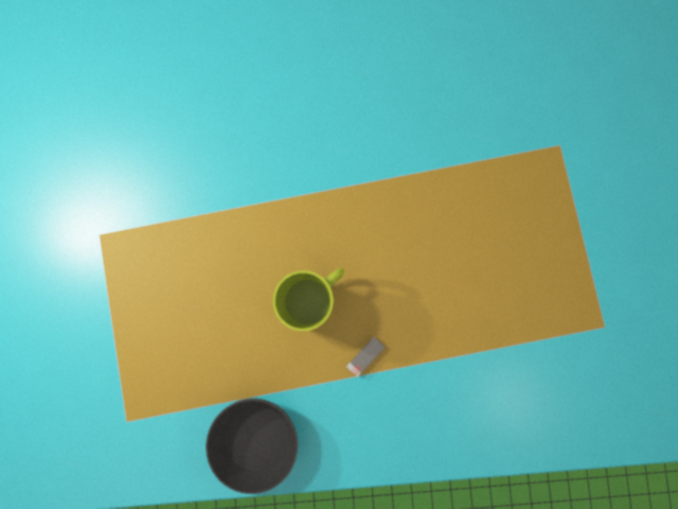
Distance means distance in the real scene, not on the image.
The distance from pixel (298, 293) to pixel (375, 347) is 133 mm.
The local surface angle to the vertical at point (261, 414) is 90°.
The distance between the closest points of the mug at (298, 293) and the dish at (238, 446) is 103 mm.
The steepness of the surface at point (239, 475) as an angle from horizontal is 65°.
